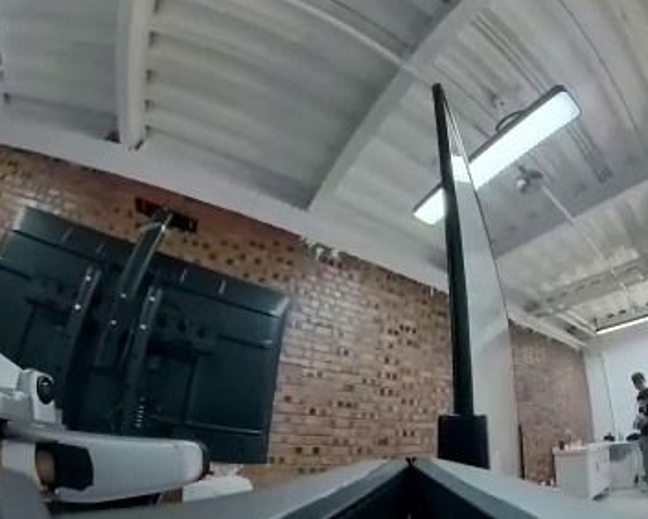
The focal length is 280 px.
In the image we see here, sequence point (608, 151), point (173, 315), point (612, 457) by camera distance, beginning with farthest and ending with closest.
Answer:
point (612, 457) → point (608, 151) → point (173, 315)

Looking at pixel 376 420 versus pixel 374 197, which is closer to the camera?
pixel 376 420

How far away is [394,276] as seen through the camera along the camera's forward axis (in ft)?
7.127

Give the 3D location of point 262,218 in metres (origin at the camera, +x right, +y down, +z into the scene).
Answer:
(-0.411, -0.277, 1.979)

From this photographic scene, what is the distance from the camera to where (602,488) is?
1.346 m

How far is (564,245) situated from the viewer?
198.7cm

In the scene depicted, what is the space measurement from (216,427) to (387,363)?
128.5 centimetres

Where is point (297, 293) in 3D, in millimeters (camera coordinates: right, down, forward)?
(-170, 210, 1810)

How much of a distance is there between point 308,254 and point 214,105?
111.8 centimetres

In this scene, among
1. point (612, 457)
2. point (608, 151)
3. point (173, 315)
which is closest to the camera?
point (173, 315)

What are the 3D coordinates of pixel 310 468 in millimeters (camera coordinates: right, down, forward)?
(-148, 1118, 1301)

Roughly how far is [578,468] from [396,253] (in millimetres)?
2897

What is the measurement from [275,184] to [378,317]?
1.218 metres

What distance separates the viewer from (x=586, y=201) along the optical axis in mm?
1472

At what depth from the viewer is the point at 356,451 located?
141.9 cm

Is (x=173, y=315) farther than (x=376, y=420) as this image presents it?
No

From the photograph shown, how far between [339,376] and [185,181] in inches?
63.53

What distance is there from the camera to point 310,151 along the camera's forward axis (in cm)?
193.4

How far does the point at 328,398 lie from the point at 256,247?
1029 mm

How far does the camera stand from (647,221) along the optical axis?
1.405 m

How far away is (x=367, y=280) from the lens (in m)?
2.056

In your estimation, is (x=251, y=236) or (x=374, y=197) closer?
(x=251, y=236)

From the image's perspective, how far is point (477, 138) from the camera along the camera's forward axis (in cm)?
155.6
